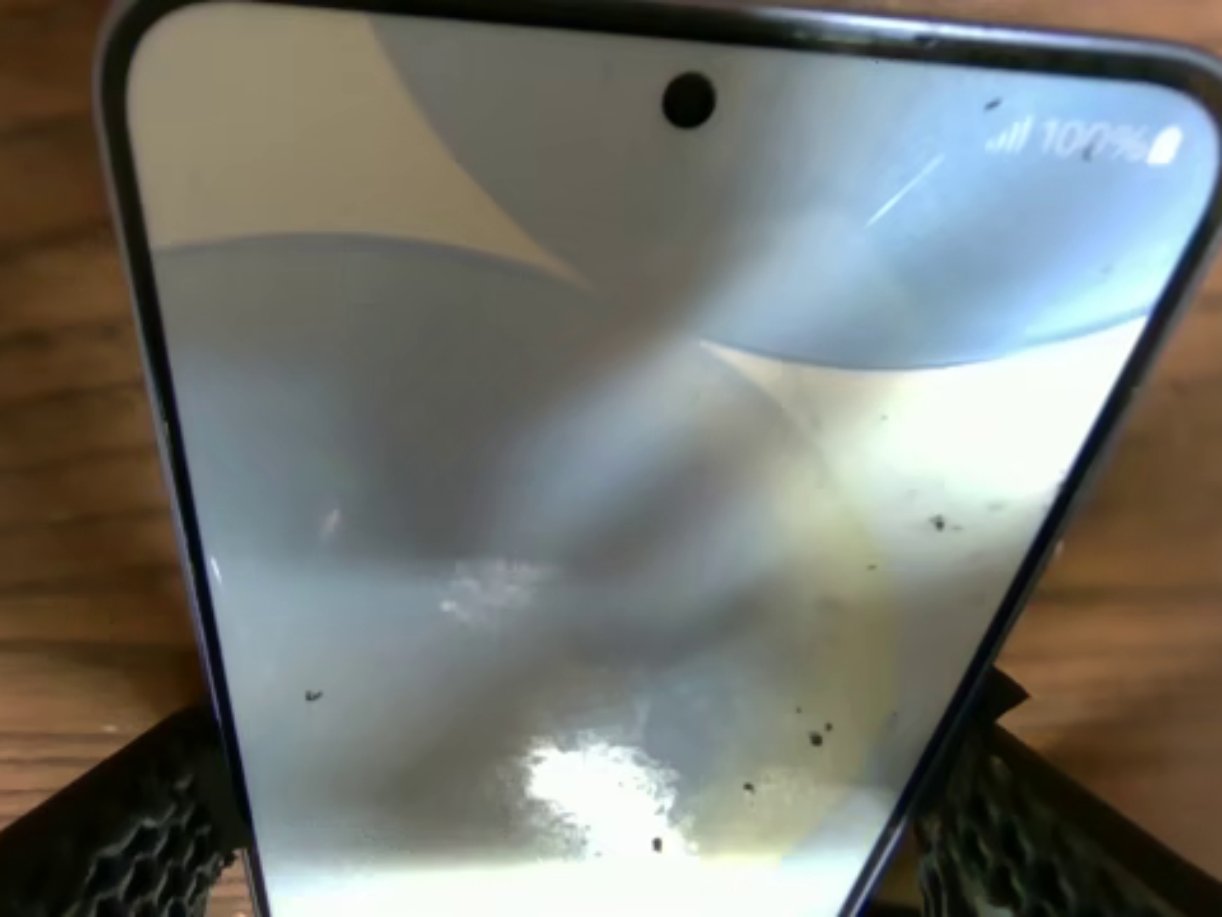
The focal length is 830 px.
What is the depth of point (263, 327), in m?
0.065
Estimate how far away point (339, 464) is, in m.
0.072
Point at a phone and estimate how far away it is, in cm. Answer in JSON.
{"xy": [658, 301], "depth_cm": 6.4}
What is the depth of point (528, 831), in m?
0.097
